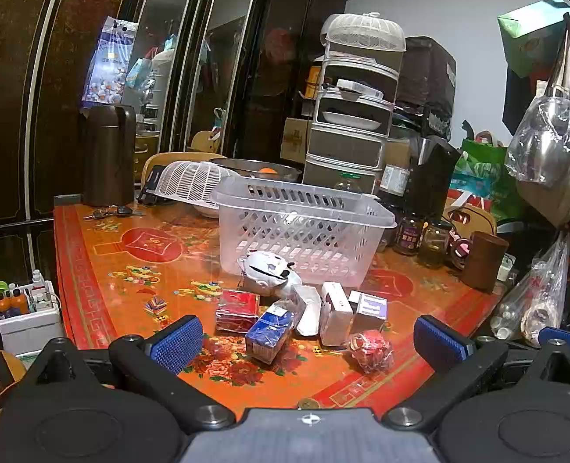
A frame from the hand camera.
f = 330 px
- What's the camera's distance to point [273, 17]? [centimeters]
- Roughly 141.0 centimeters.
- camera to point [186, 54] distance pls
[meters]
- It's roughly 1.237 meters from the lens.
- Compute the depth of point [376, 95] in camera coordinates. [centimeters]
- Maybe 85.5 centimeters.
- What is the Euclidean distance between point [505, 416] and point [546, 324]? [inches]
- They're about 33.8 inches apart.
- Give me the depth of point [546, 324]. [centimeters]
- I'd estimate 61.2 centimeters.
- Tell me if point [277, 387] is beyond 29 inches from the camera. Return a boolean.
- False
